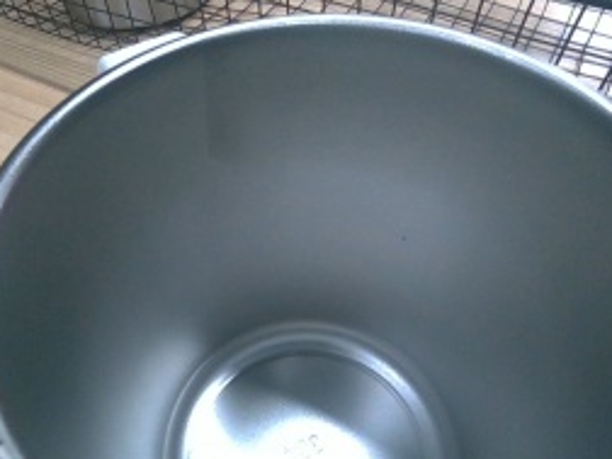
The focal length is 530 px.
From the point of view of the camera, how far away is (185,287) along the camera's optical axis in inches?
4.70

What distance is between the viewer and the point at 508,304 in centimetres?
10.5

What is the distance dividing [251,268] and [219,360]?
0.092 feet

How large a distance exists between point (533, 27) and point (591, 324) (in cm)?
23.9

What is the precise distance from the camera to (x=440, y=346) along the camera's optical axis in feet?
0.415

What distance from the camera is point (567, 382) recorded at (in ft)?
0.303

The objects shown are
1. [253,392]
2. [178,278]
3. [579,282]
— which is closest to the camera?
[579,282]

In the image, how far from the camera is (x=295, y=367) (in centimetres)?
14.3

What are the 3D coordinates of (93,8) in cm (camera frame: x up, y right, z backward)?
(11.5, -11.0, -26.7)

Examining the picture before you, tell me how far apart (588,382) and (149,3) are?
0.259m

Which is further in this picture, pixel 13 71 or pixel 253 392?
pixel 13 71

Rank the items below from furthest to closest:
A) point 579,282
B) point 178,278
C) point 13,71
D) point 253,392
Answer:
point 13,71 > point 253,392 > point 178,278 > point 579,282

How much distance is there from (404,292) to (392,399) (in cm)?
2.9

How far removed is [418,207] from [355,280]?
0.029m

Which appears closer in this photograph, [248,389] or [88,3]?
[248,389]

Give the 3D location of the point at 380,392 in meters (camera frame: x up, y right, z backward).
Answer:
(-0.042, 0.019, -0.137)

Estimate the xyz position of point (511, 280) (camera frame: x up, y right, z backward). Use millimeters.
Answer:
(-10, 39, -104)

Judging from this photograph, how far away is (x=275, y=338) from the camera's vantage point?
14.5 cm

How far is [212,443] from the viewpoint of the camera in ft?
0.411

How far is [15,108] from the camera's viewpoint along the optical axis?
236mm

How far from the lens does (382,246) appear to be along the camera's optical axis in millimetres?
125

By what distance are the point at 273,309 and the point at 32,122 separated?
160mm

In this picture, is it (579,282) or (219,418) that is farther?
(219,418)
